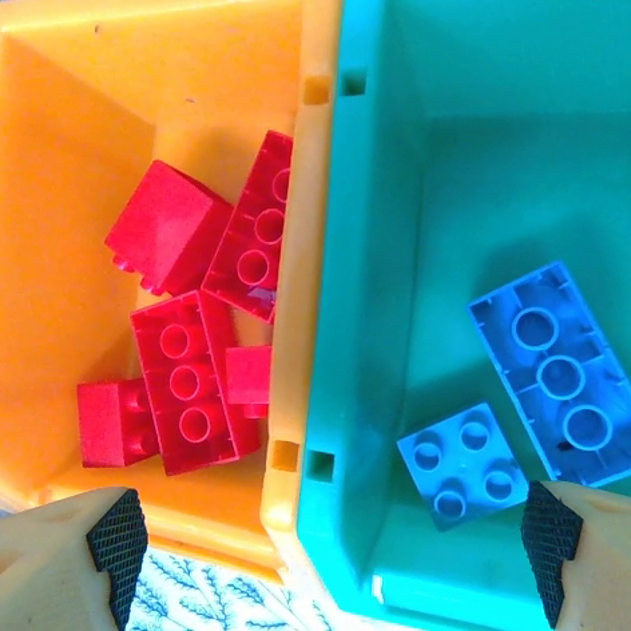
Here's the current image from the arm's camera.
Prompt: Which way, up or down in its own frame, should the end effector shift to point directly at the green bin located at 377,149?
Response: Move up.

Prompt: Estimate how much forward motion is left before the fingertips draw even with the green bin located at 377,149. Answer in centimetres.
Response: Around 5.9 centimetres forward.

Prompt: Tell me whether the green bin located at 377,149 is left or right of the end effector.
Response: right

